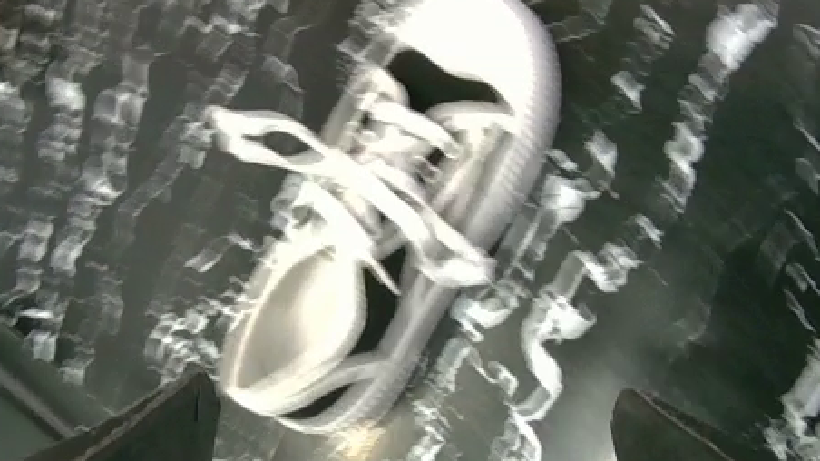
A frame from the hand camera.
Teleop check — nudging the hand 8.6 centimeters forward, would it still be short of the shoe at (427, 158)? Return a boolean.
True
